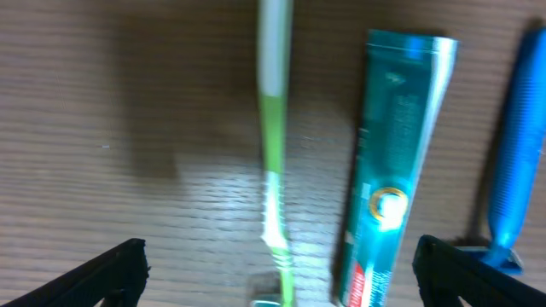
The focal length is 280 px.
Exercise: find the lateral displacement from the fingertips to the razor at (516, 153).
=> Measured left/right from the fingertips, the razor at (516, 153) sits 10.5 cm right.
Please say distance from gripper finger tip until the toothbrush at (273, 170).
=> The straight-line distance between the gripper tips and the toothbrush at (273, 170) is 3.6 cm.
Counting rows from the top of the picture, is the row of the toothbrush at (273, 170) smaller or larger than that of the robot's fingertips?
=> The row number is smaller for the toothbrush at (273, 170).
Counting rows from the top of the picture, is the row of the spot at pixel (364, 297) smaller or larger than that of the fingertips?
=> The row number is larger for the spot at pixel (364, 297).
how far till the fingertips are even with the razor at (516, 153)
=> The fingertips would draw level with the razor at (516, 153) after a forward move of 3.6 cm.
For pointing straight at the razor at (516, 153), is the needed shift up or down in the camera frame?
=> As shown by the wrist cam, the gripper reaches the razor at (516, 153) in aim by moving up.
